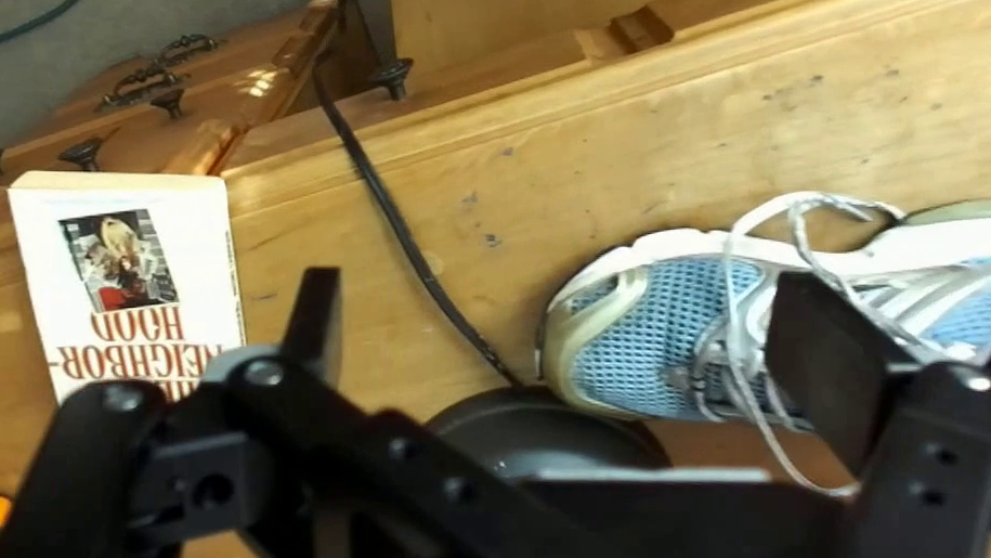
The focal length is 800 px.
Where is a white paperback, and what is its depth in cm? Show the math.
Location: (124, 233)
Edges: (30, 295), (235, 268)
Size in pixels = sqrt((235 - 30)^2 + (295 - 268)^2) = 207 px
Actual size ≈ 11.2 cm
Distance from the camera = focal length * actual size / size in pixels = 800 * 11.2 / 207 = 43.3 cm
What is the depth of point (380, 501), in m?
0.084
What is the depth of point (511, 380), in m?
0.445
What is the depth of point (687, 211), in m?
0.403
